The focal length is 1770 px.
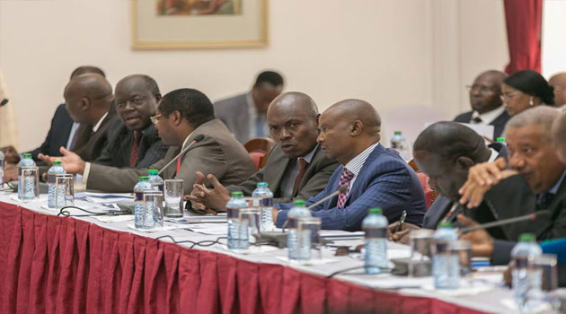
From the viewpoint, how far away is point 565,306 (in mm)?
4076

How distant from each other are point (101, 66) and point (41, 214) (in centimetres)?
763

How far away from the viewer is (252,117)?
15.6m

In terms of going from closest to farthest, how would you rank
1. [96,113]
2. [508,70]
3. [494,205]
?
[494,205] < [96,113] < [508,70]

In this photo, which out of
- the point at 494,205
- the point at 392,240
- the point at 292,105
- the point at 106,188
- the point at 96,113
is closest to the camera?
the point at 494,205

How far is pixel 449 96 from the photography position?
1643cm

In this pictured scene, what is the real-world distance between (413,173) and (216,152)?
7.35 feet

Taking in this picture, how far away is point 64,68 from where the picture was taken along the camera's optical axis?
612 inches

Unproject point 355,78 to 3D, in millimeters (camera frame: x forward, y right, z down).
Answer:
(16485, 672, -730)

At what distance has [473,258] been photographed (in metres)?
5.05

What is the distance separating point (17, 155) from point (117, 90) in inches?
57.1

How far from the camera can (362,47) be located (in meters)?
16.5

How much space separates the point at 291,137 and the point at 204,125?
129 cm

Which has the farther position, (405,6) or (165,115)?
(405,6)

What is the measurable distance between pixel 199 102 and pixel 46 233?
1.78 metres

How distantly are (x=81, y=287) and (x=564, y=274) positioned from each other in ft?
10.0

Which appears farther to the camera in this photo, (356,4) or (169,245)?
(356,4)

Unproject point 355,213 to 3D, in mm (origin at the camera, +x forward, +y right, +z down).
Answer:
(6774, 276, 214)

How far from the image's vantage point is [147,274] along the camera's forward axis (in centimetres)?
642

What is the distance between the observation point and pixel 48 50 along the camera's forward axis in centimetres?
1548

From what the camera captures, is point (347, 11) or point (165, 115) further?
point (347, 11)

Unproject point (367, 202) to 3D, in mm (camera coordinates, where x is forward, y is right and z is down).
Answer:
(6816, 323, 174)

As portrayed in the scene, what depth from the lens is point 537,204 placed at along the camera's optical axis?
17.5 feet
